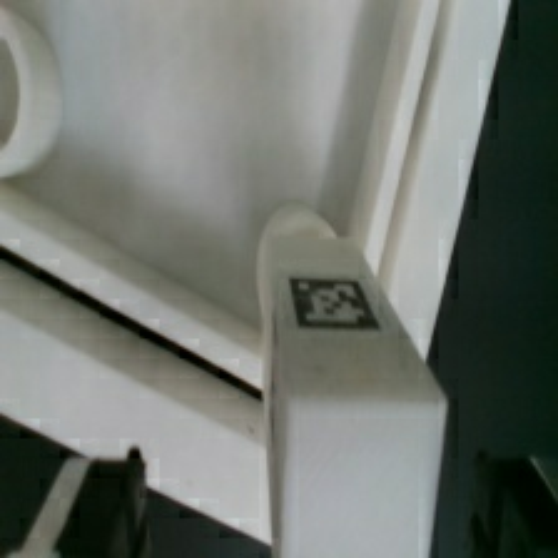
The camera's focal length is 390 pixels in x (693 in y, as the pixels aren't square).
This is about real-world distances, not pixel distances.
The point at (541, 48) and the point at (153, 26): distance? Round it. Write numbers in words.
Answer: Seventeen centimetres.
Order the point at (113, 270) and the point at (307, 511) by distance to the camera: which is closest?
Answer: The point at (307, 511).
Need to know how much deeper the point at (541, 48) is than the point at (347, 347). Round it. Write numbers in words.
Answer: Nine centimetres.
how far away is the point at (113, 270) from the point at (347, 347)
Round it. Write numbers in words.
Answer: Nine centimetres.
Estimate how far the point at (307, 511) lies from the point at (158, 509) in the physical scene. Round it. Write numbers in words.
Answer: Twelve centimetres.
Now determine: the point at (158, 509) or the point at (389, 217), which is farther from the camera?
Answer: The point at (158, 509).
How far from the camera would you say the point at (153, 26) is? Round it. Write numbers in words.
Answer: Fifteen centimetres.
